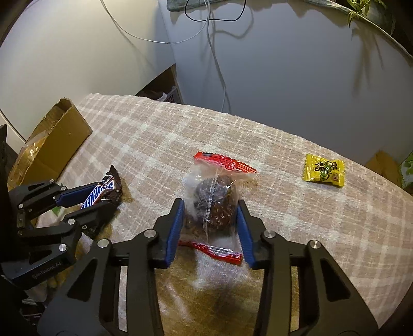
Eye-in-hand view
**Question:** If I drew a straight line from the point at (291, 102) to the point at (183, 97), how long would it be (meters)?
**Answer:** 0.517

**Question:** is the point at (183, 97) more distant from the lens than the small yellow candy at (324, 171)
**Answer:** Yes

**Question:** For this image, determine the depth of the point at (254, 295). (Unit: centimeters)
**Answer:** 8.6

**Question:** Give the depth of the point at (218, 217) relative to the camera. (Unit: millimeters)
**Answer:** 100

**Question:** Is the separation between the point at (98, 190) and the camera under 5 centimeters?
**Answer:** No

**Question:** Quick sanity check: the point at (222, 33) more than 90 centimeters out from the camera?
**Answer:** No

